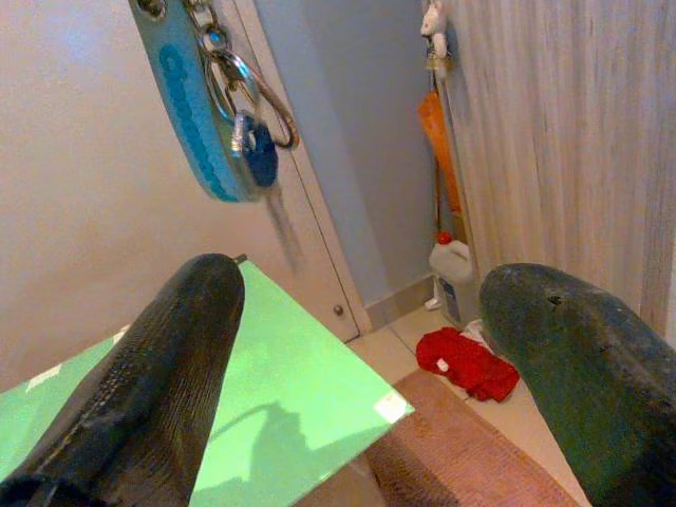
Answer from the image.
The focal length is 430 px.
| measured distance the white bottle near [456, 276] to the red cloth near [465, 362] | 8.3 in |
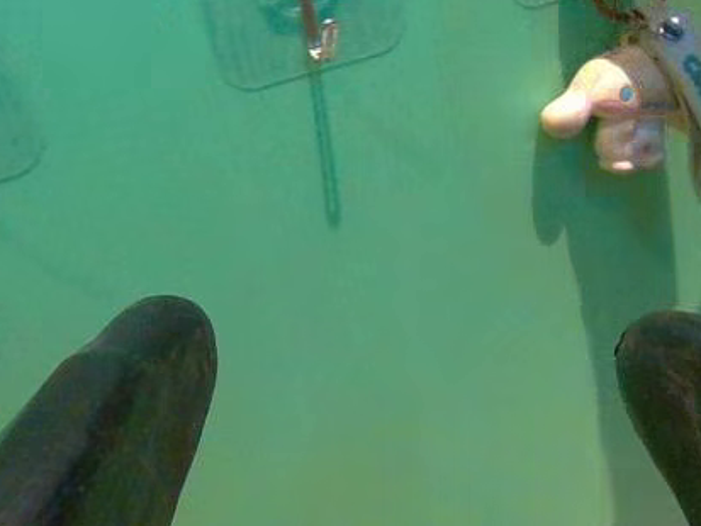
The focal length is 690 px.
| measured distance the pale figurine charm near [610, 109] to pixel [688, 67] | 1.0 in |
